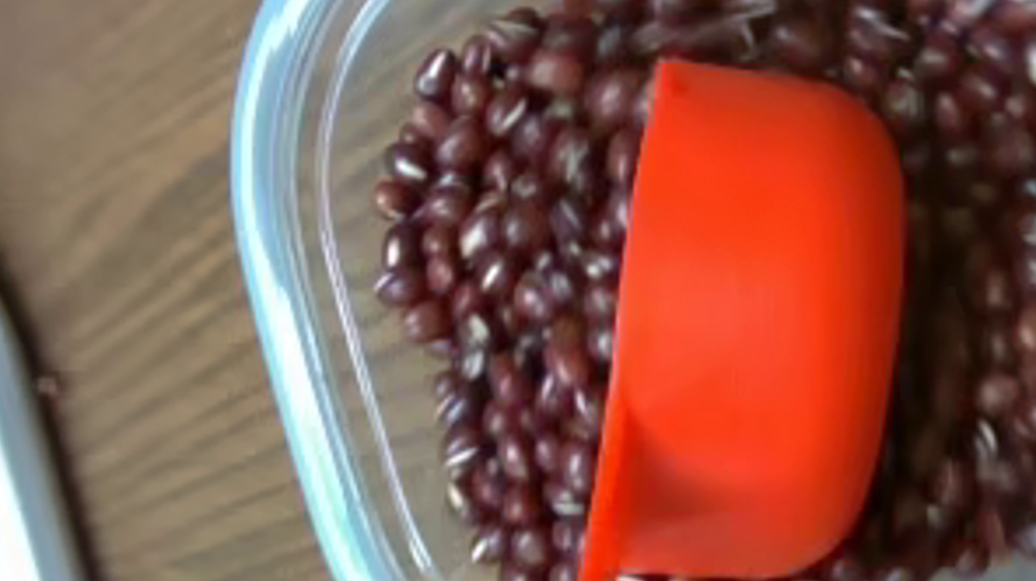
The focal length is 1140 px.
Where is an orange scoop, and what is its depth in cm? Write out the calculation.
Location: (754, 334)
Endpoints: (606, 404), (880, 442)
Size in the image = sqrt((880 - 606)^2 + (442 - 404)^2) = 277 px
Actual size: about 3.1 cm
Distance from the camera = focal length * actual size / size in the image = 1140 * 3.1 / 277 = 12.8 cm
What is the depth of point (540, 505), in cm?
16.6
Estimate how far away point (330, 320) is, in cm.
16.0
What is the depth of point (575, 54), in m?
0.152
